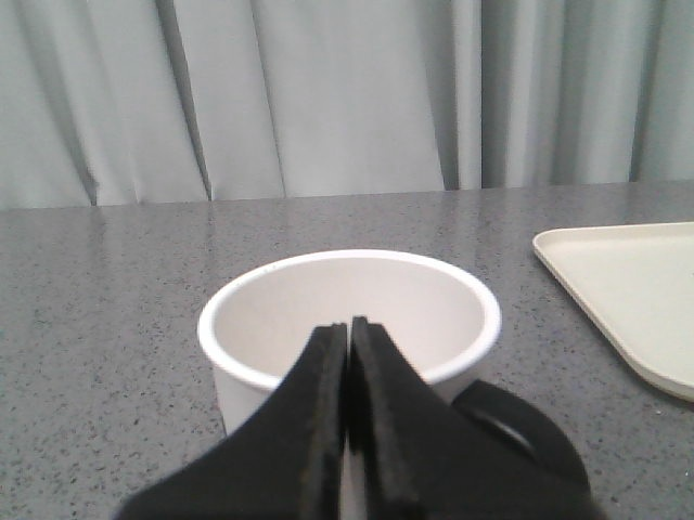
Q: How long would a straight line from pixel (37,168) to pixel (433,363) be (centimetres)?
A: That's roughly 58.8 cm.
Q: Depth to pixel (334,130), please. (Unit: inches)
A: Its depth is about 23.9 in.
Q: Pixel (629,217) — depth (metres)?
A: Somewhere near 0.501 m.
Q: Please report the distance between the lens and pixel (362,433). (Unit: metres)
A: 0.086 m.
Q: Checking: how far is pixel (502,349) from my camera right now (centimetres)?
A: That's 29.8 cm.
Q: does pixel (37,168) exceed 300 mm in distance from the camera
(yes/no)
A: yes
